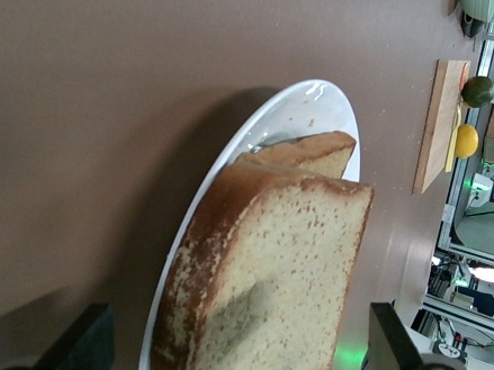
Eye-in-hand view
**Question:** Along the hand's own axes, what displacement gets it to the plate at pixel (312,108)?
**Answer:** right: 3.4 cm, up: 7.7 cm, forward: 8.8 cm

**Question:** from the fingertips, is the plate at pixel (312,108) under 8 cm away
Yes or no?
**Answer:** no

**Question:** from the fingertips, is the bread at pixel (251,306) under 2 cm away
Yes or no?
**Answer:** yes

